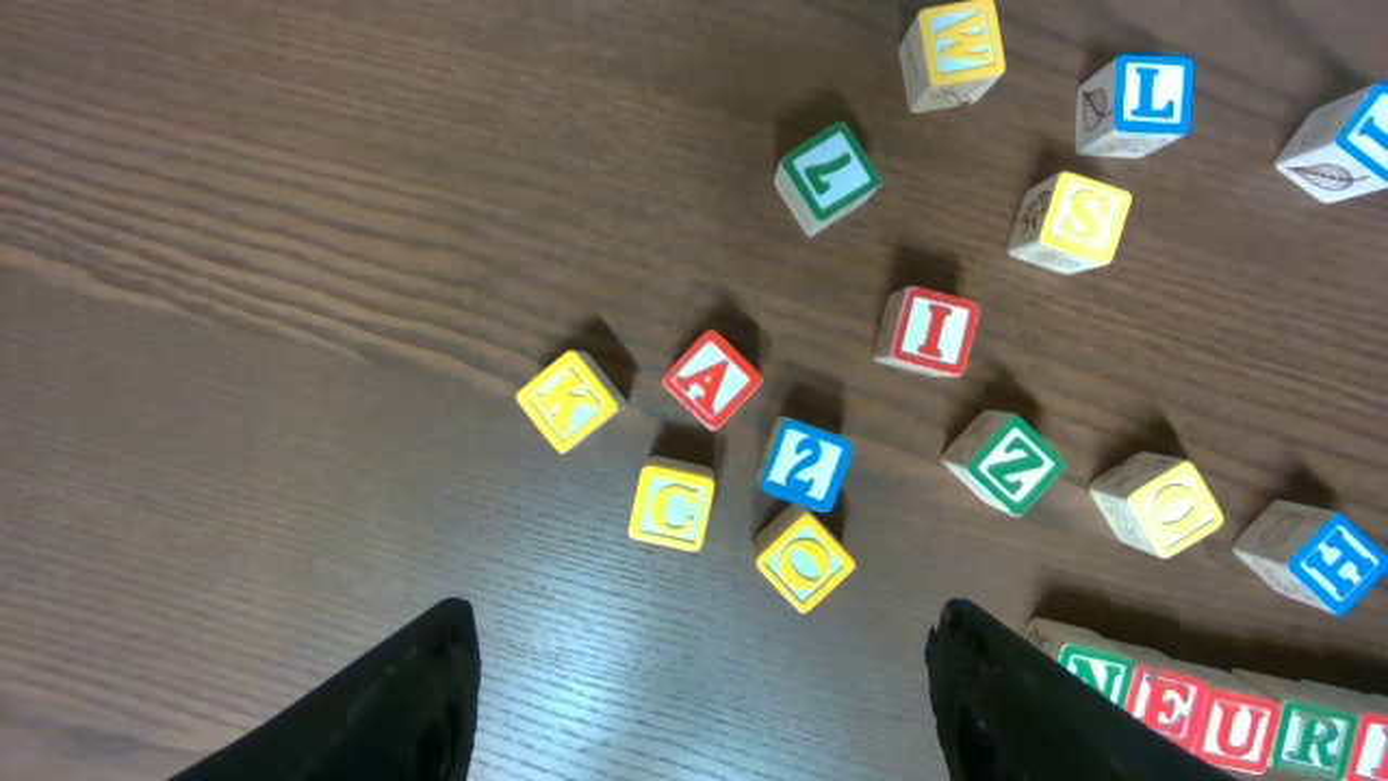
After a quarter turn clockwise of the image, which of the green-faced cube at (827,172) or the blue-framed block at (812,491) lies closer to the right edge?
the green-faced cube

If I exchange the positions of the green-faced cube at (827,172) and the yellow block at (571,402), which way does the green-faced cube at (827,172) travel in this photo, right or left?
left

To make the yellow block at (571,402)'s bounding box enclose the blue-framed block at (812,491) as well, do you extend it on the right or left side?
right

